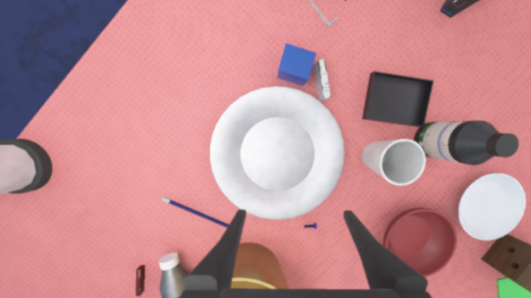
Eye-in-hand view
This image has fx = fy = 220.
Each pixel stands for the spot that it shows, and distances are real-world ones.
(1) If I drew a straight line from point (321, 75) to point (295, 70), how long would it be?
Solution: 0.044 metres.
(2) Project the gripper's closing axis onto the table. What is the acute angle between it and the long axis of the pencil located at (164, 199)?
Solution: 25°.
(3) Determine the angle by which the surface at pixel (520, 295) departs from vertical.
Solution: 90°.
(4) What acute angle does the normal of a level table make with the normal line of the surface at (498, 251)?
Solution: 90°.
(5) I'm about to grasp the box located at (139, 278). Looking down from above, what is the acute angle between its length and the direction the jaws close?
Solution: 84°.
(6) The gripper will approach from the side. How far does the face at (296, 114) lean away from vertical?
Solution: 71°.
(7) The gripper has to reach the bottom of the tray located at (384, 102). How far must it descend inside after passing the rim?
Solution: 0.014 metres.
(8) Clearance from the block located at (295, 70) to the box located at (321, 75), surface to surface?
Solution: 0.007 metres.
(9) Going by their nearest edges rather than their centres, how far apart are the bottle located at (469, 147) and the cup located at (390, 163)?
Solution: 0.041 metres.
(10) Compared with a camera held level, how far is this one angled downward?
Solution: 84°.
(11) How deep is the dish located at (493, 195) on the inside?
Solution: 0.018 metres.
